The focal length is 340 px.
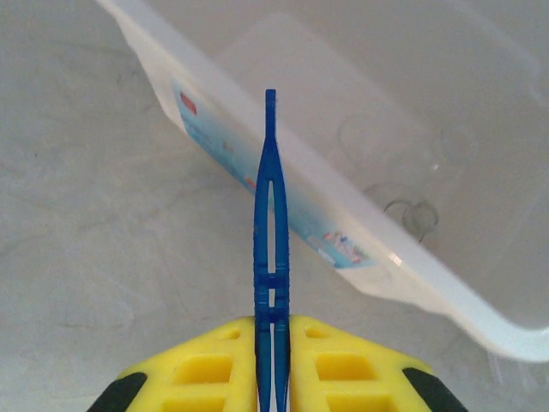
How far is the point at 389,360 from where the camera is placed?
0.215 ft

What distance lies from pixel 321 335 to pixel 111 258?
25.9 centimetres

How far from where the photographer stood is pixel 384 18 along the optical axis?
30.9 cm

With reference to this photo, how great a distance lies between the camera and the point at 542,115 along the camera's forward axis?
26.2 cm

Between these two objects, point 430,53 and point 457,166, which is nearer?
point 430,53

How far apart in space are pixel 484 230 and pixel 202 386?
26.5cm

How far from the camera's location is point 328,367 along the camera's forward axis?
0.071 meters

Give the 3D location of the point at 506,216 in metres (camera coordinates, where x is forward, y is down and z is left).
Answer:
(0.243, 0.007, -0.173)

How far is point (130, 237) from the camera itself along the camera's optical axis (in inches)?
11.67

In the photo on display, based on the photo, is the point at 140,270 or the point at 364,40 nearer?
the point at 140,270

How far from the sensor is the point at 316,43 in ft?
1.240

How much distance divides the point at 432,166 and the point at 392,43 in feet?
0.436

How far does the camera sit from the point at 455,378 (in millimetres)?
306

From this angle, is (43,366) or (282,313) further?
(43,366)

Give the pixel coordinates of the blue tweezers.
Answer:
(271, 215)

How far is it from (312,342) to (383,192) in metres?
0.292

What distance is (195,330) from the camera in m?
0.285

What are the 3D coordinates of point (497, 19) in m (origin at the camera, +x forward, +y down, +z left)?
(0.247, -0.139, -0.169)
